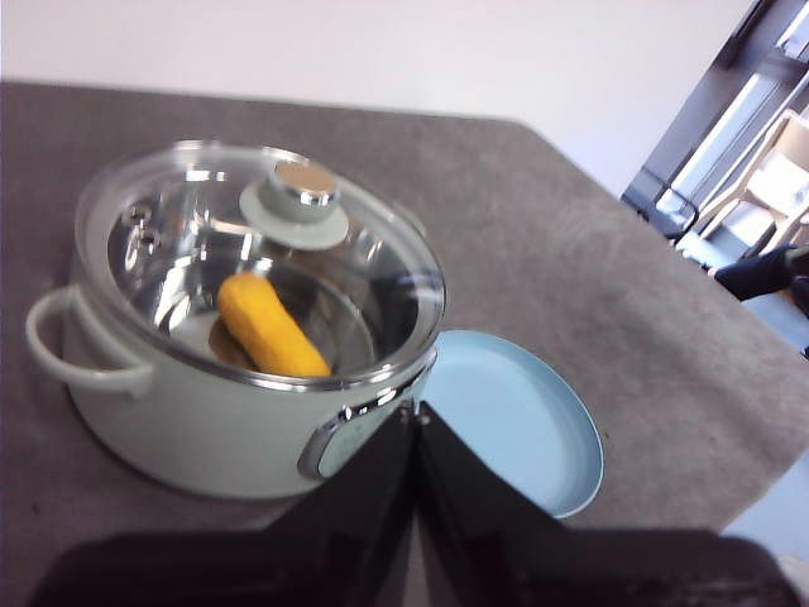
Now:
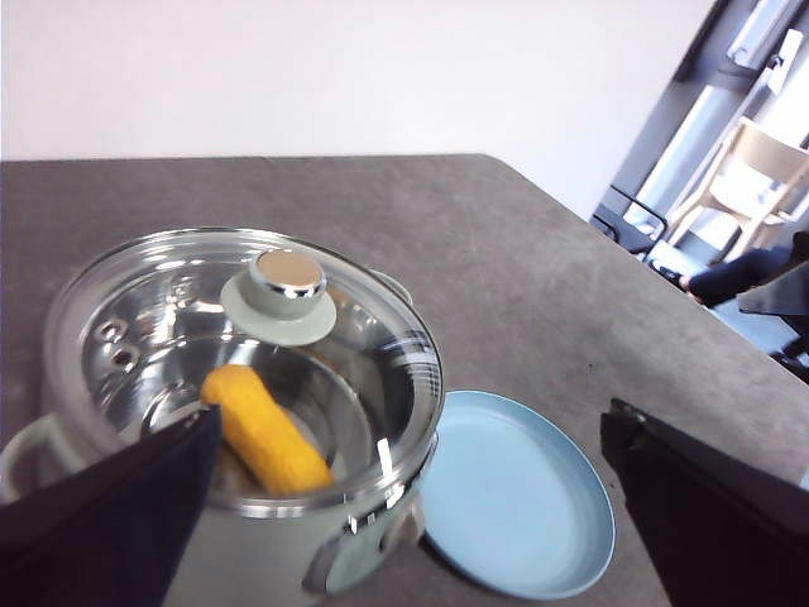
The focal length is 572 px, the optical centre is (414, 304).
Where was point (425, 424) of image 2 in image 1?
[424, 337]
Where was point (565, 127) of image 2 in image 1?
[601, 100]
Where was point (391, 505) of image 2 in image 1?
[382, 403]
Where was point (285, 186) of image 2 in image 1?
[313, 131]
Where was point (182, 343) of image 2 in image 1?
[204, 254]
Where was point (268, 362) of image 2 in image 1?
[281, 281]
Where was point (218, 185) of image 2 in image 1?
[248, 123]
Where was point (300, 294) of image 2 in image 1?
[314, 200]
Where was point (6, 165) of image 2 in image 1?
[49, 86]
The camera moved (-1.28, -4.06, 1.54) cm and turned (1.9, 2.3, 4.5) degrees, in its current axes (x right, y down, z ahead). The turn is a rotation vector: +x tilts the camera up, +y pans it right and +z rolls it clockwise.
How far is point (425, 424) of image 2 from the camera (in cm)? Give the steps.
In image 1: (424, 337)
Lens distortion: small
Corrected for the turn = (424, 337) rotated by (-1.9, -2.3, -4.5) degrees = (404, 356)
Disparity in y = 356 - 424 = -68 px
Pixels from centre = 356 - 304 = 52 px
Depth = (focal length · move down - pixels from centre · move ahead) / disparity = (572 · (-4.06) - 52 · 1.54) / (-68) = (-2322.32 - 80.08) / (-68) = -2402.4 / (-68) = 35.3 cm
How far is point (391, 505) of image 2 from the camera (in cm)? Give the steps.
In image 1: (382, 403)
Lens distortion: small
Corrected for the turn = (382, 403) rotated by (-1.9, -2.3, -4.5) degrees = (367, 426)
Disparity in y = 426 - 505 = -79 px
Pixels from centre = 426 - 304 = 122 px
Depth = (focal length · move down - pixels from centre · move ahead) / disparity = (572 · (-4.06) - 122 · 1.54) / (-79) = (-2322.32 - 187.88) / (-79) = -2510.2 / (-79) = 31.8 cm
